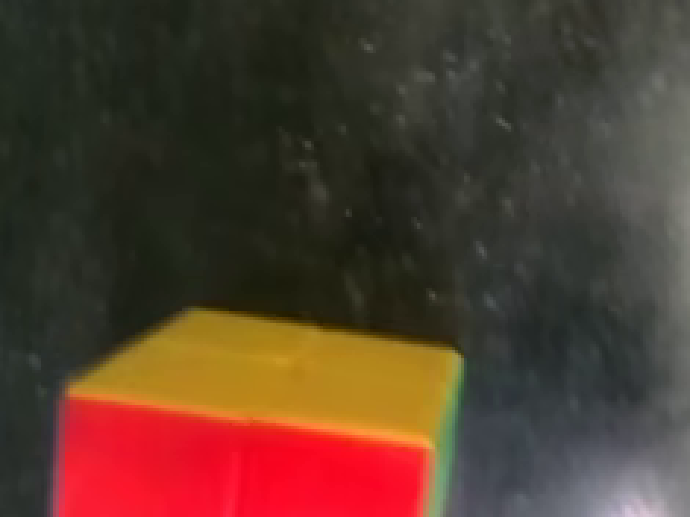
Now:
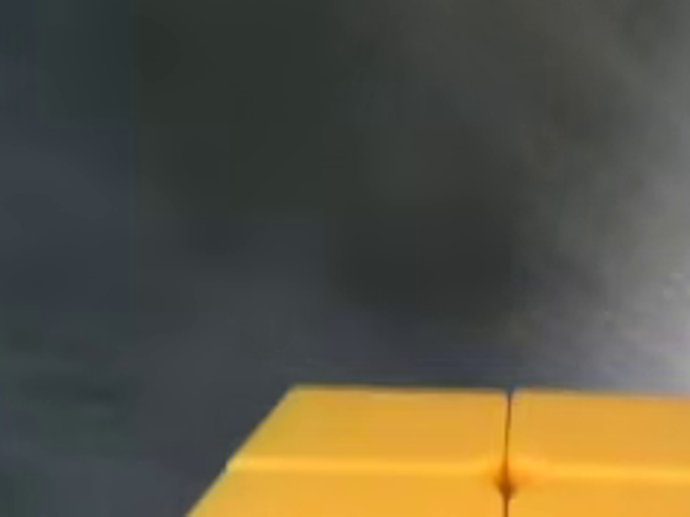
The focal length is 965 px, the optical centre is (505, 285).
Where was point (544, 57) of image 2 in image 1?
out of view
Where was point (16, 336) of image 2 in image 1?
out of view
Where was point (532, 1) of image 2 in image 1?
out of view
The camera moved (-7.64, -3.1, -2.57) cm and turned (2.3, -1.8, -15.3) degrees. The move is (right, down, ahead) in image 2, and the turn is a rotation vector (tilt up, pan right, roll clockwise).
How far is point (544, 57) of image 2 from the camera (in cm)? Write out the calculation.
Same point in image 1: out of view, so can't triangulate
Depth ≈ 20.0 cm
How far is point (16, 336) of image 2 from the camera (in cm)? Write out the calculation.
Same point in image 1: out of view, so can't triangulate
Depth ≈ 21.6 cm
